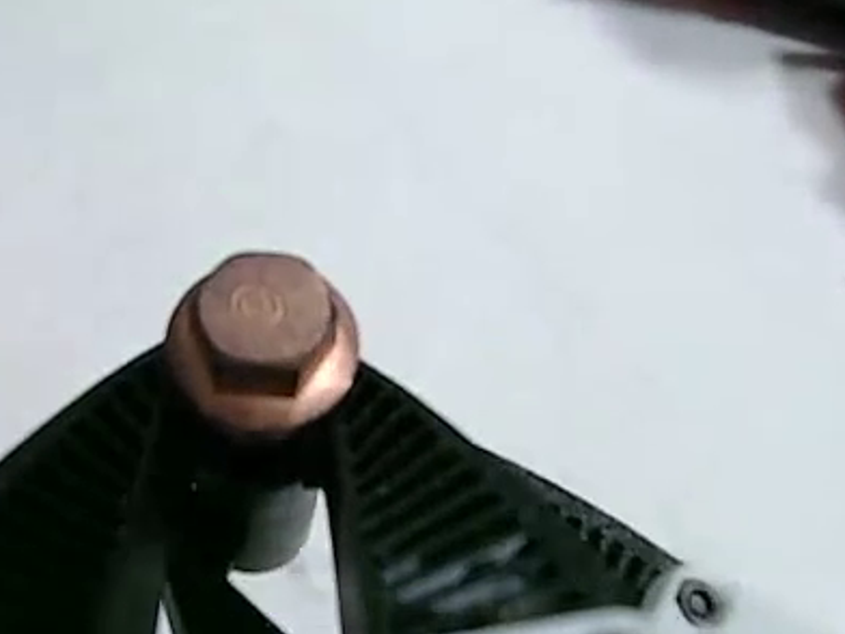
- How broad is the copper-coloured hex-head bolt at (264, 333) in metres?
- 0.022 m
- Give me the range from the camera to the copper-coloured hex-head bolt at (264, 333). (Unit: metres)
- 0.117 m
